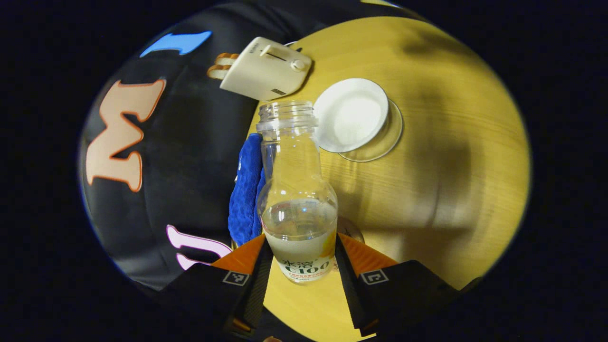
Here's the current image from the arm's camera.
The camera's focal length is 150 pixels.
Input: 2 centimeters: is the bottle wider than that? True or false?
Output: true
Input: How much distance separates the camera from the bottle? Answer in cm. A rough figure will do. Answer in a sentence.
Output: It's 9 centimeters away.
